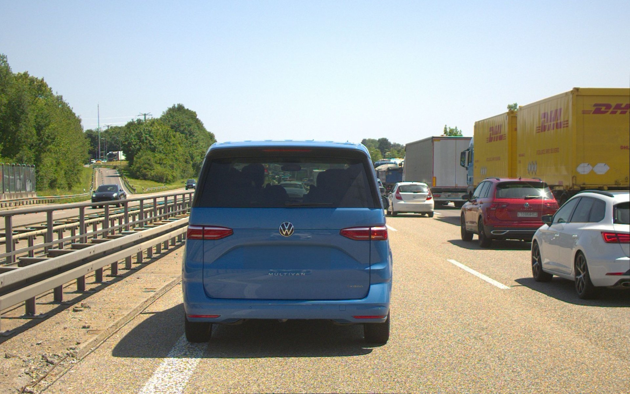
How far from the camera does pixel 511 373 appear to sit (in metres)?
8.99

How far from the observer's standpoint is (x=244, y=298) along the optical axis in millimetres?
9616

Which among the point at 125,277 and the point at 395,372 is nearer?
the point at 395,372

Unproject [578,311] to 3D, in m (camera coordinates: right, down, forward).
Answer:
(3.21, 1.42, 13.57)

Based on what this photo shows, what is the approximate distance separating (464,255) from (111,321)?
1310 centimetres

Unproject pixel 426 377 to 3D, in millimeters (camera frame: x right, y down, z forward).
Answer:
(885, 1435, 8803)

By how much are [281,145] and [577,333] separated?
3.84 metres

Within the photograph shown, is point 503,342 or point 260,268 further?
point 503,342

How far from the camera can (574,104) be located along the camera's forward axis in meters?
31.2

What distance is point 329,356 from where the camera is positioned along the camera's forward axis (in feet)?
32.1

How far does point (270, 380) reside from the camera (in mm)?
8675

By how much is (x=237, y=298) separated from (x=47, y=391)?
2.06 metres

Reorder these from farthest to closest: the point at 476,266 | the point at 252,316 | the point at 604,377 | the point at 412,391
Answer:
the point at 476,266 > the point at 252,316 > the point at 604,377 > the point at 412,391

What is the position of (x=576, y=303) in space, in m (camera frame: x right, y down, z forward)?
(3.39, 1.41, 14.47)

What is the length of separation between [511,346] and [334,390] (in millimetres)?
2760

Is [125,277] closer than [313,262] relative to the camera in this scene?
No

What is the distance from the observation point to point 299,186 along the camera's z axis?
9.53 meters

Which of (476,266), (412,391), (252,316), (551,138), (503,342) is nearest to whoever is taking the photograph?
(412,391)

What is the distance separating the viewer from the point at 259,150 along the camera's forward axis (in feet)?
31.4

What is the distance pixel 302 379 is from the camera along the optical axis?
28.4ft

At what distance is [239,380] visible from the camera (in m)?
8.67

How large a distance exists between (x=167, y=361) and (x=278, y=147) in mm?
2065

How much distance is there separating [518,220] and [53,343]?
54.8ft
